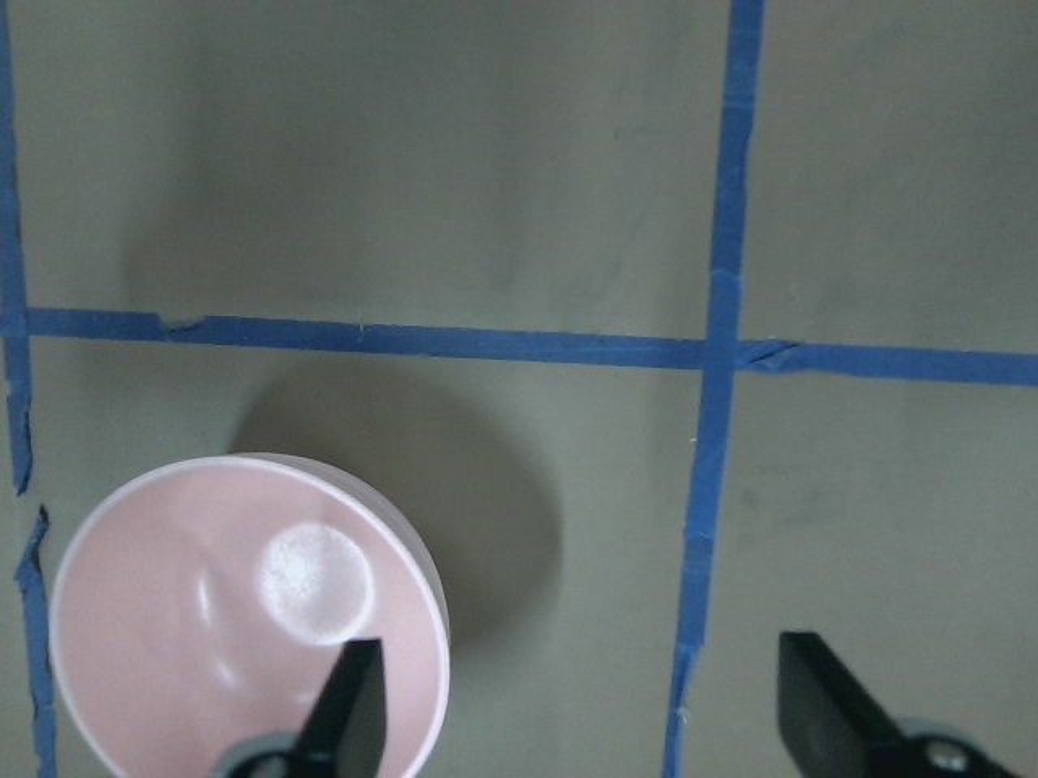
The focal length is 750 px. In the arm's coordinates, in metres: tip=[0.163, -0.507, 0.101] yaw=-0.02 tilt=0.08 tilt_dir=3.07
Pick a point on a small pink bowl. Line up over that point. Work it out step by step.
Small pink bowl: pixel (214, 587)
Where the gripper would land: (583, 528)
Error right in the image ≈ -0.133 m
Error up in the image ≈ -0.022 m
Image right, in the arm's axes = (cos(yaw), sin(yaw)) = (cos(-0.02), sin(-0.02)) = (1.000, -0.020)
Image up, in the arm's axes = (-sin(yaw), cos(yaw)) = (0.020, 1.000)
Move = error right × image right + error up × image up = -0.133 × (1.000, -0.020) + (-0.022) × (0.020, 1.000) = (-0.133, -0.019) m
Target = tip + move = (0.163, -0.507) + (-0.133, -0.019) = (0.030, -0.526) m
Distance to move = √((-0.133)² + (-0.019)²) = 0.134 m
Lined up already (within 0.02 m)? 0.134 ≥ 0.02, so no
